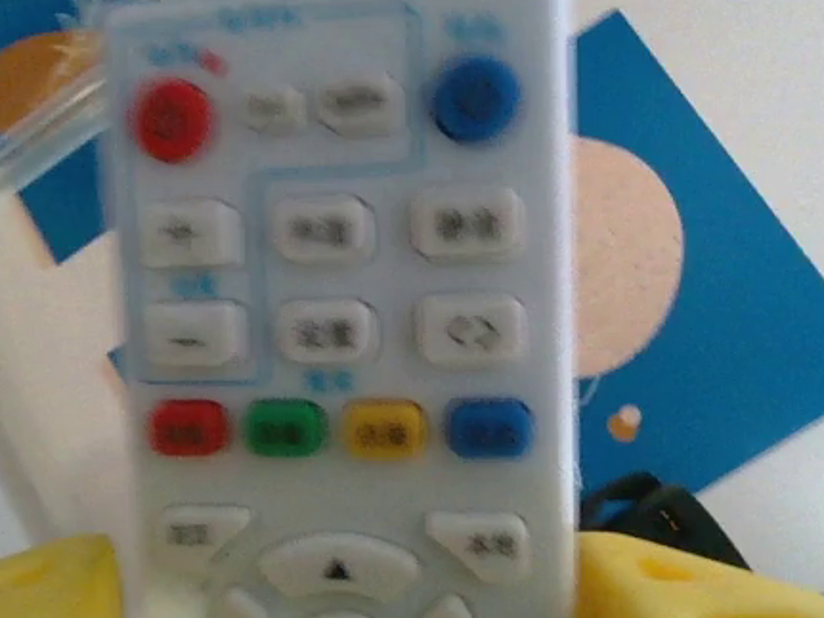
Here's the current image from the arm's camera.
[INFO] the white remote control seen at (339, 163) from gripper fingertips: 5.1 cm.
